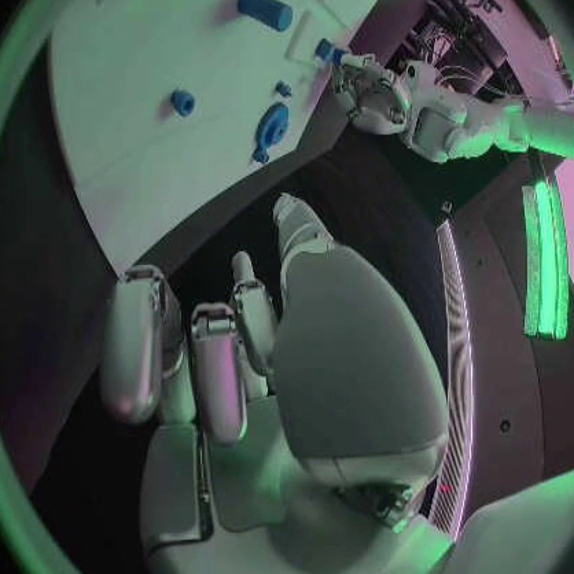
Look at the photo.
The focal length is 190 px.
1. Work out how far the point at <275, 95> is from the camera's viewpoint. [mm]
I'd say 186 millimetres.
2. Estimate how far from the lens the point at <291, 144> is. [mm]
Its depth is about 351 millimetres.
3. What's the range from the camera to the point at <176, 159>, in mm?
Looks like 138 millimetres.
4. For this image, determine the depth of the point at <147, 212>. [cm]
Around 14.4 centimetres.
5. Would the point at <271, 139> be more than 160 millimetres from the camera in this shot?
yes
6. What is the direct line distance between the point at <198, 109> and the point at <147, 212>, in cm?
8.9 centimetres or so.
